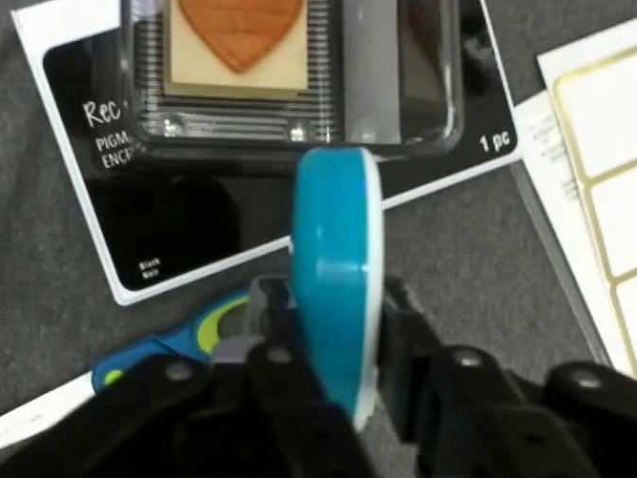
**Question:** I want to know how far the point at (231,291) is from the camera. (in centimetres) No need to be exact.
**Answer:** Approximately 31 centimetres

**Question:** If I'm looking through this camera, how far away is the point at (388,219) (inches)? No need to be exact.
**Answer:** Approximately 13 inches

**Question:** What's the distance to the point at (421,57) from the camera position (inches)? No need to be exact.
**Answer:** Approximately 10 inches

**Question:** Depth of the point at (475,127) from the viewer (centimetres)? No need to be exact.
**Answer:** Approximately 33 centimetres

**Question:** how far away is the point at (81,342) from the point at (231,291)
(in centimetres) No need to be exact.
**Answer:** Approximately 7 centimetres

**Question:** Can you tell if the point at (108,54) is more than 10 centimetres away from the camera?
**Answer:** Yes

